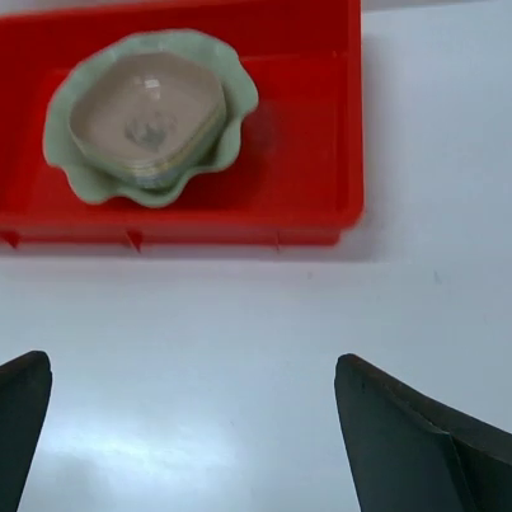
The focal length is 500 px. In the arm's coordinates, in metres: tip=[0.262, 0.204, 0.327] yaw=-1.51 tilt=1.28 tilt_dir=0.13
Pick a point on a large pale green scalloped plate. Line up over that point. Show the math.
Large pale green scalloped plate: at (92, 184)
Spot straight below the gripper: (281, 463)
Error right in the picture ≈ -0.171 m
Error up in the picture ≈ 0.264 m
Picture right, in the arm's axes = (cos(yaw), sin(yaw)) = (cos(-1.51), sin(-1.51)) = (0.061, -0.998)
Picture up, in the arm's axes = (-sin(yaw), cos(yaw)) = (0.998, 0.061)
Move = error right × picture right + error up × picture up = -0.171 × (0.061, -0.998) + 0.264 × (0.998, 0.061) = (0.253, 0.187) m
Goal = tip + move = (0.262, 0.204) + (0.253, 0.187) = (0.515, 0.391) m
Distance to move = √(0.253² + 0.187²) = 0.315 m
Lined up already (within 0.02 m)? 0.315 ≥ 0.02, so no
